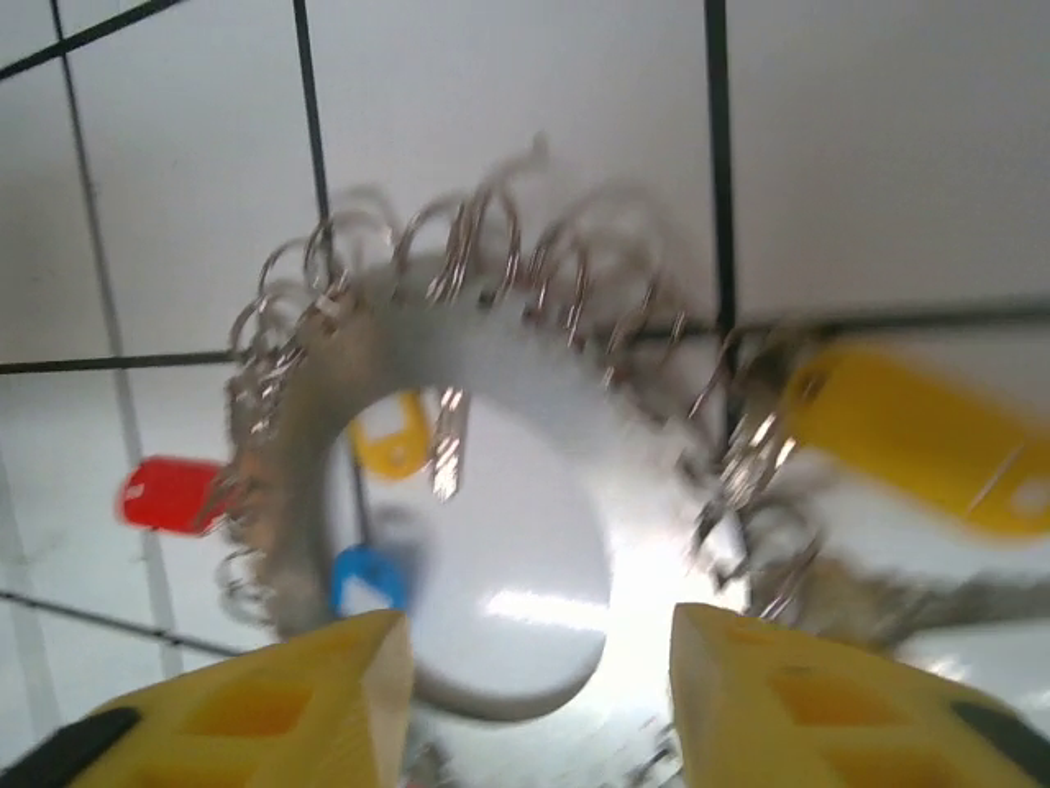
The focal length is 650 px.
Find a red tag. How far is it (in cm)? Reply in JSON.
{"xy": [166, 493], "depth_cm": 20.8}
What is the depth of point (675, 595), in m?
0.14
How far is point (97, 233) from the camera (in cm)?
21.1
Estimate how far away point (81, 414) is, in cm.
23.3
